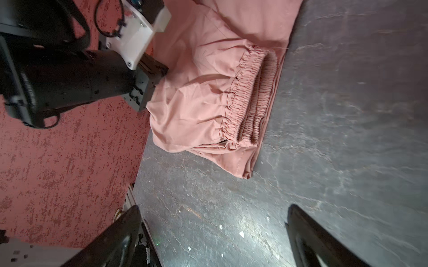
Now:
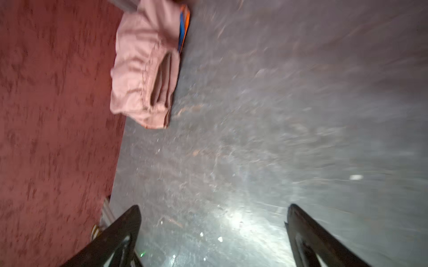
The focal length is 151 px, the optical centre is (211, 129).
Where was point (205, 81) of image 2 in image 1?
hidden
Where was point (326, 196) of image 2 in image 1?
[387, 190]
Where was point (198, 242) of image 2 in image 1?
[217, 235]
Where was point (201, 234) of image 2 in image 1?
[220, 227]
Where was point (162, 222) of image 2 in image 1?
[180, 211]
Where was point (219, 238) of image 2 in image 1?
[241, 233]
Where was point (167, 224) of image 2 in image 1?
[185, 214]
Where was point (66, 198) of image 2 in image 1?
[97, 178]
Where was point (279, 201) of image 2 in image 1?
[318, 194]
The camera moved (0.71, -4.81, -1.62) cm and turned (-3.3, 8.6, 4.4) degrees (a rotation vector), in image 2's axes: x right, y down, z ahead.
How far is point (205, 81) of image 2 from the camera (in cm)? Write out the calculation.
In image 1: hidden, so can't triangulate
Estimated depth ≈ 35.0 cm
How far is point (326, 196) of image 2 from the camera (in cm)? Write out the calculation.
In image 1: (387, 190)
Lens distortion: small
Without the rotation = (387, 190) rotated by (3.3, -8.6, -4.4) degrees = (342, 162)
Disparity in y = 162 - 196 = -34 px
Pixels from centre = 162 - 129 = 33 px
Depth = (focal length · move down - pixels from centre · move ahead) / disparity = (151 · (-4.81) - 33 · (-1.62)) / (-34) = (-726.31 - (-53.46)) / (-34) = -672.85 / (-34) = 19.8 cm
